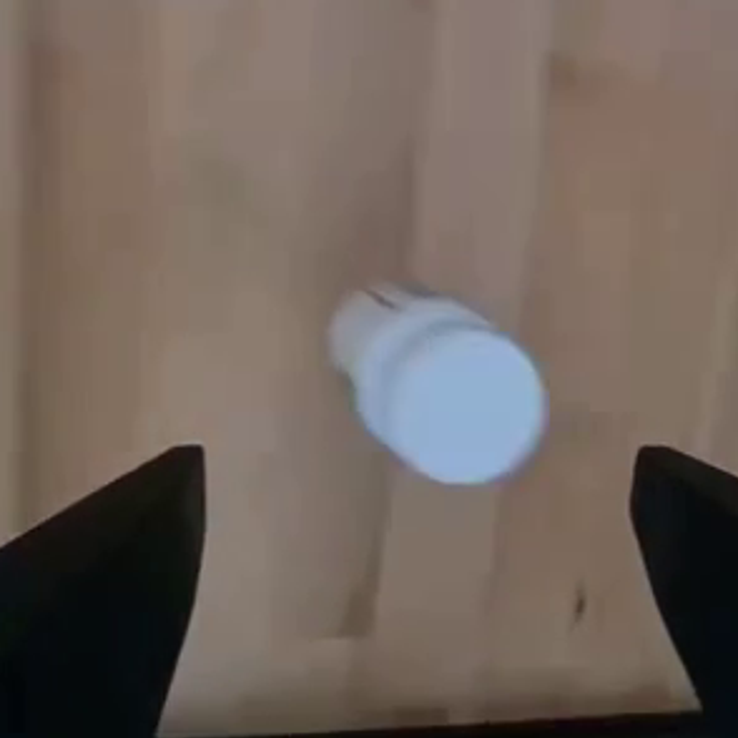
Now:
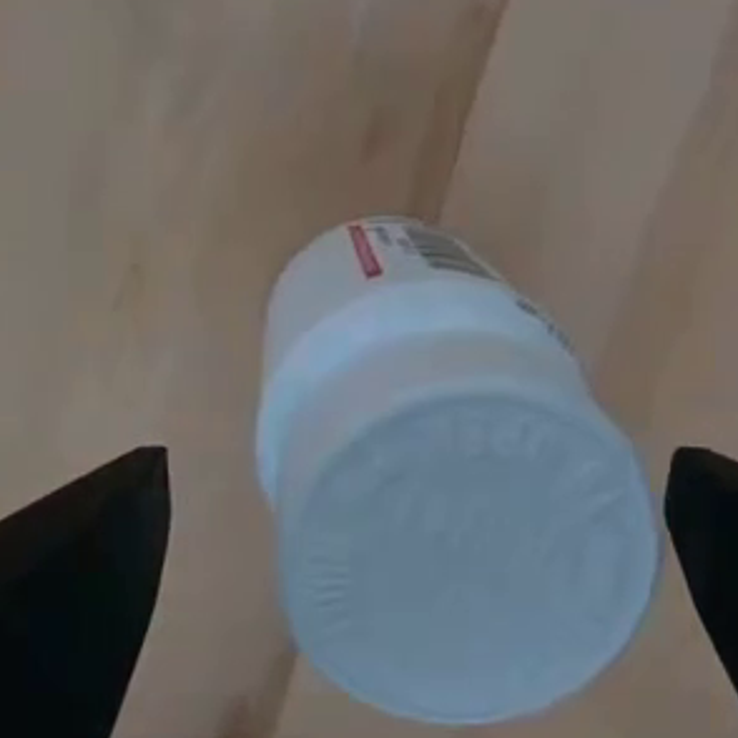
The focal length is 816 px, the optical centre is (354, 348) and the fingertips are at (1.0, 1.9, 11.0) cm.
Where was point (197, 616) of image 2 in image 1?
[313, 535]
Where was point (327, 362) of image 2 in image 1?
[389, 350]
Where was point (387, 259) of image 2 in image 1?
[394, 299]
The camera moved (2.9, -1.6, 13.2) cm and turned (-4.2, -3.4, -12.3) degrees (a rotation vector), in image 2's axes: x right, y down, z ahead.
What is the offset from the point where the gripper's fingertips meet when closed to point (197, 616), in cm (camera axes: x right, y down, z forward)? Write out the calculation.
Same point in image 1: (313, 535)
Lens distortion: small
Corrected for the turn = (313, 535) rotated by (4.2, 3.4, 12.3) degrees = (329, 465)
Disparity in y = 465 - 616 = -151 px
Pixels from centre = 465 - 348 = 117 px
Depth = (focal length * move down - pixels from centre * move ahead) / disparity = (816 * (-1.6) - 117 * 13.2) / (-151) = (-1305.6 - 1544.4) / (-151) = -2850 / (-151) = 18.9 cm
Right of the camera = (x - centre x) * depth / focal length = (197 - 354) * 18.9 / 816 = -3.6 cm
Down from the camera = (y - centre y) * depth / focal length = (616 - 348) * 18.9 / 816 = 6.2 cm
From the fingertips = (right, down, depth) - fingertips = (-3.6, 6.2, 18.9) - (1.0, 1.9, 11.0) = (-4.6, 4.3, 7.9) cm
Is that point where the fingertips would close? no
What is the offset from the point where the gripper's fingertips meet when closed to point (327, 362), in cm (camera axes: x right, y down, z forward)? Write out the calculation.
Same point in image 1: (389, 350)
Lens distortion: small
Corrected for the turn = (389, 350) rotated by (4.2, 3.4, 12.3) degrees = (443, 303)
Disparity in x = 443 - 327 = 116 px
Pixels from centre = 443 - 354 = 89 px
Depth = (focal length * move right - pixels from centre * move ahead) / disparity = (816 * 2.9 - 89 * 13.2) / 116 = (2366.4 - 1174.8) / 116 = 1191.6 / 116 = 10.3 cm
Right of the camera = (x - centre x) * depth / focal length = (327 - 354) * 10.3 / 816 = -0.3 cm
Down from the camera = (y - centre y) * depth / focal length = (362 - 348) * 10.3 / 816 = 0.2 cm
From the fingertips = (right, down, depth) - fingertips = (-0.3, 0.2, 10.3) - (1.0, 1.9, 11.0) = (-1.3, -1.7, -0.7) cm
Is that point where the fingertips would close? no
